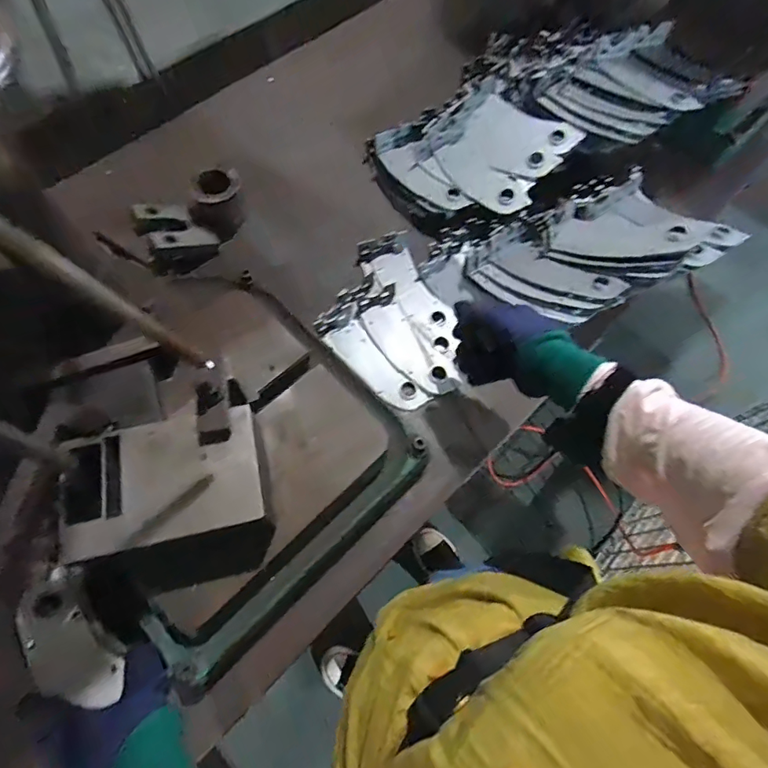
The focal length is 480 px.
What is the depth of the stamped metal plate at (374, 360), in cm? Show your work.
Edges: (337, 327), (418, 408)
Real span ≈ 16.1 cm
Span in the image = √((418 - 337)² + (408 - 327)²) = 115 px
Distance from the camera = focal length × real span / span in the image = 480 × 16.1 / 115 = 67.2 cm
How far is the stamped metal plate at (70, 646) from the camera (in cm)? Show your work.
Edges: (36, 582), (104, 708)
Real span ≈ 14.3 cm
Span in the image = √((104 - 36)² + (708 - 582)²) = 143 px
Distance from the camera = focal length × real span / span in the image = 480 × 14.3 / 143 = 48.0 cm
